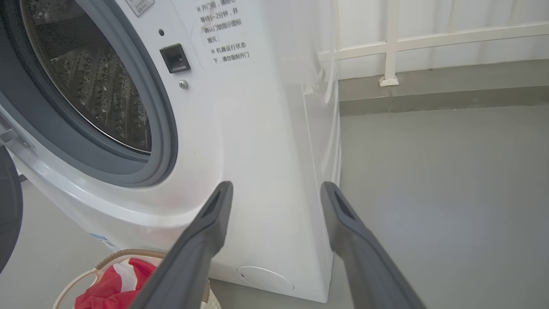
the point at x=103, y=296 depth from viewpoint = 36 centimetres
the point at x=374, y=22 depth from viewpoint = 75 centimetres
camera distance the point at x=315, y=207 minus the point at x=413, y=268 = -16 centimetres
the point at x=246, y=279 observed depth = 40 centimetres
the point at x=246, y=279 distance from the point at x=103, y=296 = 25 centimetres
